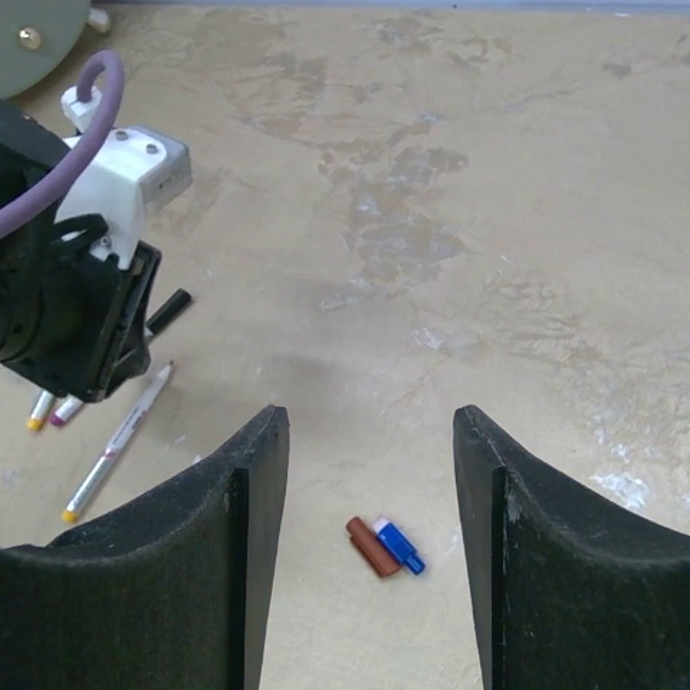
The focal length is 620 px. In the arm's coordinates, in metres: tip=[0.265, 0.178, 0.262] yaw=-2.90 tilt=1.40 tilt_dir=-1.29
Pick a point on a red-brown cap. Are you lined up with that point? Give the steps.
Red-brown cap: pixel (374, 546)
Spot straight below the gripper: (465, 582)
Error right in the image ≈ -0.052 m
Error up in the image ≈ 0.021 m
Image right, in the arm's axes = (cos(yaw), sin(yaw)) = (cos(-2.90), sin(-2.90)) = (-0.971, -0.239)
Image up, in the arm's axes = (-sin(yaw), cos(yaw)) = (0.239, -0.971)
Move = error right × image right + error up × image up = -0.052 × (-0.971, -0.239) + 0.021 × (0.239, -0.971) = (0.056, -0.008) m
New position = tip + move = (0.265, 0.178) + (0.056, -0.008) = (0.321, 0.170) m
Distance to move = √(0.056² + (-0.008)²) = 0.057 m
Lined up (within 0.02 m)? 0.057 ≥ 0.02, so no
